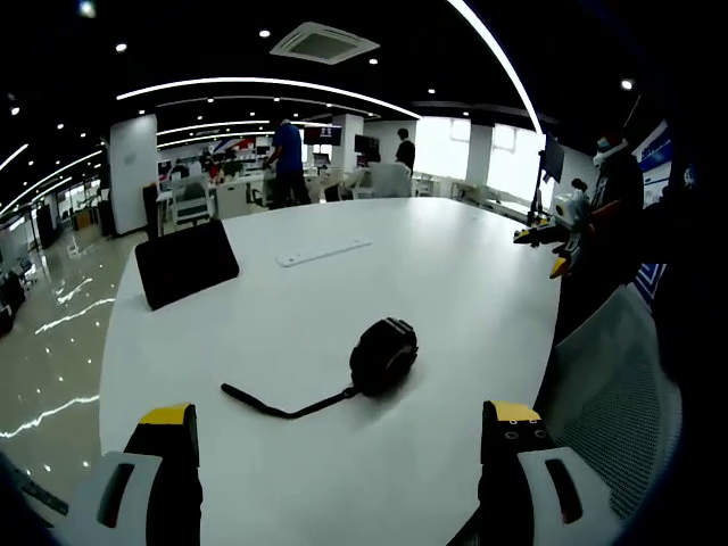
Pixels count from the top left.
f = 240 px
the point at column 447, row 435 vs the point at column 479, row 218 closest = the point at column 447, row 435
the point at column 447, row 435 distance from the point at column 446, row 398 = 5.6 cm
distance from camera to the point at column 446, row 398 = 28.0 cm
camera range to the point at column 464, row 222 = 120.1 cm
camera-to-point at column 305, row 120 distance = 607.2 cm
